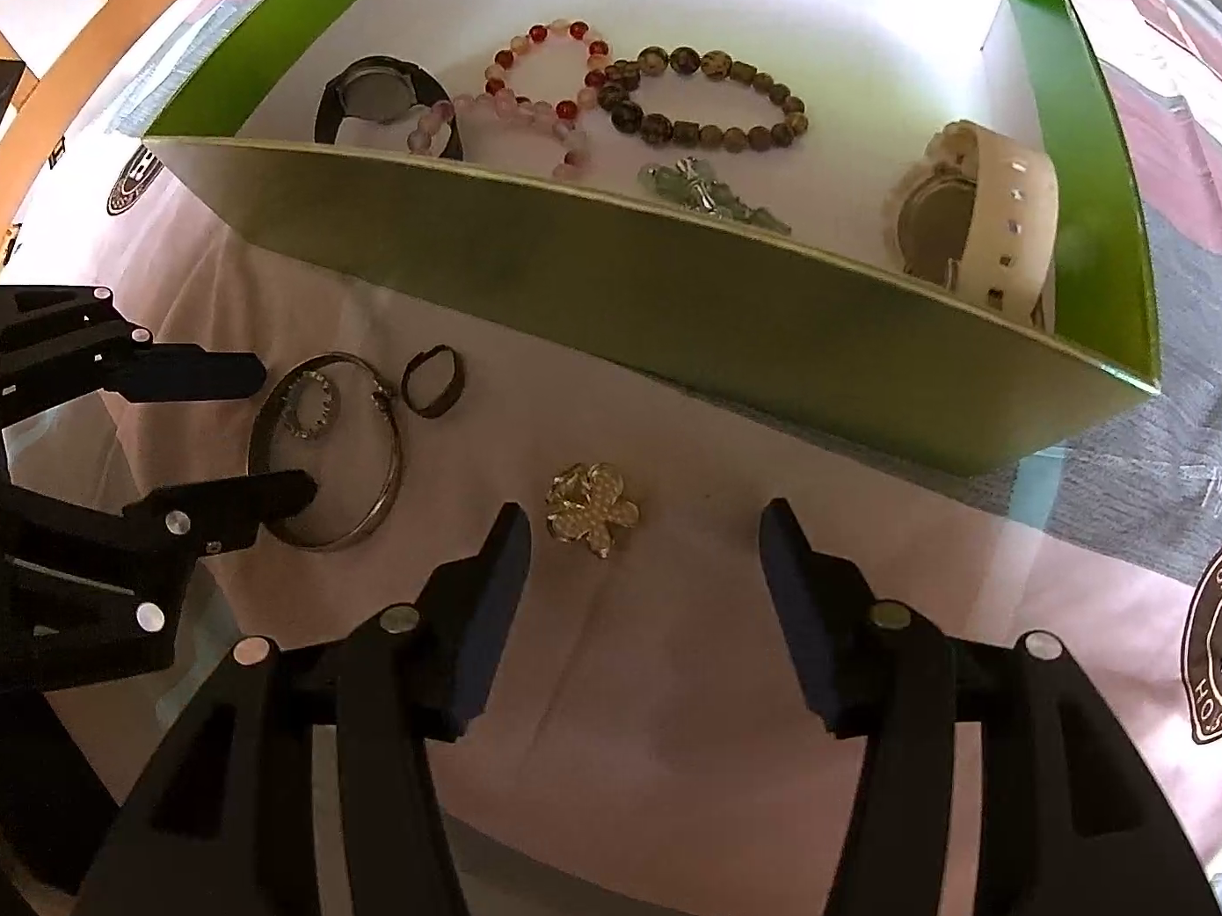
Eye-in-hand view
Which way could the gold flower brooch slide in the image and risk hitting the white watch, right or left? right
To hold on to the white watch with a single half-width crop, which side should I cut away, right or left? left
